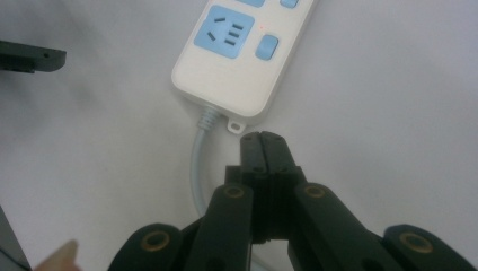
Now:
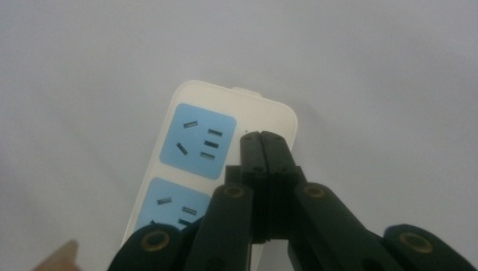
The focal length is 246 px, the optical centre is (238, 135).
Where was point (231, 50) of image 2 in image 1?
out of view
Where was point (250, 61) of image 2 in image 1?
out of view
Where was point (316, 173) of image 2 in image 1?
out of view
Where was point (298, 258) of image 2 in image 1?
on the gripper
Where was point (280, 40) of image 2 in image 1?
out of view
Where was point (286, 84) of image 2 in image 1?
out of view
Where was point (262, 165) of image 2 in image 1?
on the gripper
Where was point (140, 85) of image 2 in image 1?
out of view
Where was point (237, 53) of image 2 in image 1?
out of view
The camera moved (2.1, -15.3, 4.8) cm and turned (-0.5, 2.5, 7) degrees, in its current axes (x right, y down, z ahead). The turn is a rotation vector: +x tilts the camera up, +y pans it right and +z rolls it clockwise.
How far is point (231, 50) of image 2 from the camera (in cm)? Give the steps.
In image 1: out of view, so can't triangulate
Depth: about 16.5 cm
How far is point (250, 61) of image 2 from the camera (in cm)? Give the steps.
In image 1: out of view, so can't triangulate
Depth: about 16.3 cm
